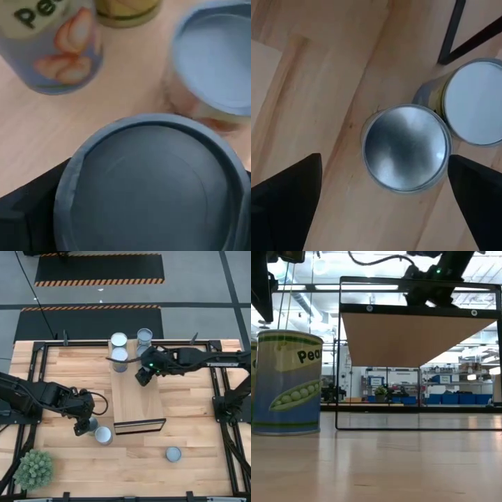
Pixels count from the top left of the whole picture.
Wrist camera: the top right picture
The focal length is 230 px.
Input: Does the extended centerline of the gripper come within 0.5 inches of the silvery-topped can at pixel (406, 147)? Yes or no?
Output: no
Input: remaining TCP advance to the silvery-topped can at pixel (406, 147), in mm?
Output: 60 millimeters
